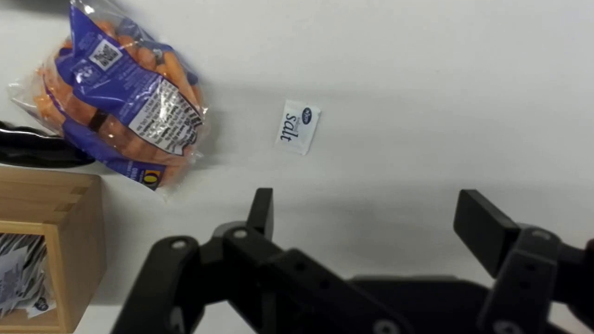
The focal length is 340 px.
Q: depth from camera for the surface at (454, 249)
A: 12.9 inches
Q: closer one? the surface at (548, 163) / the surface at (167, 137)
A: the surface at (167, 137)
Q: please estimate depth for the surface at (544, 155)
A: 11.4 inches
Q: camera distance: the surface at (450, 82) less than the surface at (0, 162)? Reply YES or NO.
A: NO
